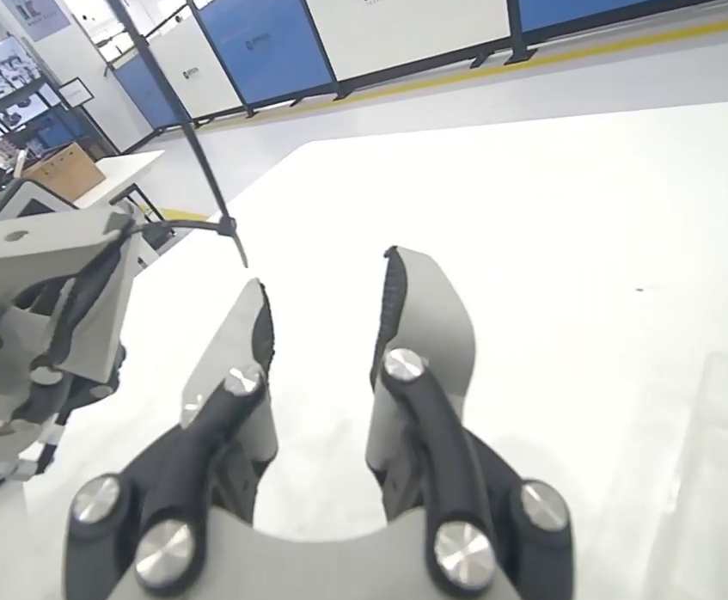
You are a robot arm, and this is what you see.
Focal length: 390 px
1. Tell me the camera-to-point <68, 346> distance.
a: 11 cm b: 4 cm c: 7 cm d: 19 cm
a
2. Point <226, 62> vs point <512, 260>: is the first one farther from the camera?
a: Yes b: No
a
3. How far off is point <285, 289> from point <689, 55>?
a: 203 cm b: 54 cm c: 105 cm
a
